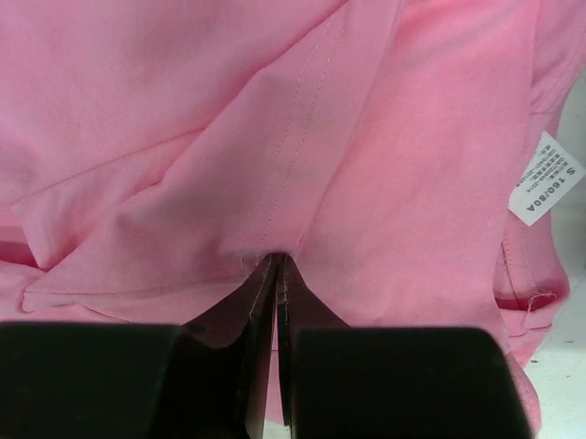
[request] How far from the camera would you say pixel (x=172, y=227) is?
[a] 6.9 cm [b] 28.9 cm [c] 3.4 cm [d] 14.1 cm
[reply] d
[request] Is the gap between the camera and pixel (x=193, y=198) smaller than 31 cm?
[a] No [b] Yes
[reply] b
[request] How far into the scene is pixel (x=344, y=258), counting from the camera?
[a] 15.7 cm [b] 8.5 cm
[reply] a
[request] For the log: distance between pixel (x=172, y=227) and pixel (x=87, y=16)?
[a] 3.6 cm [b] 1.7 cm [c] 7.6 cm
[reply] c
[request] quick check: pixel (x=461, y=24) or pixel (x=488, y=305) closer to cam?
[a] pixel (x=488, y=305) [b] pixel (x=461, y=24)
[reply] b
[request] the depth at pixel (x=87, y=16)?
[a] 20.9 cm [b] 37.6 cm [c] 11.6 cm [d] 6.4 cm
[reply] c
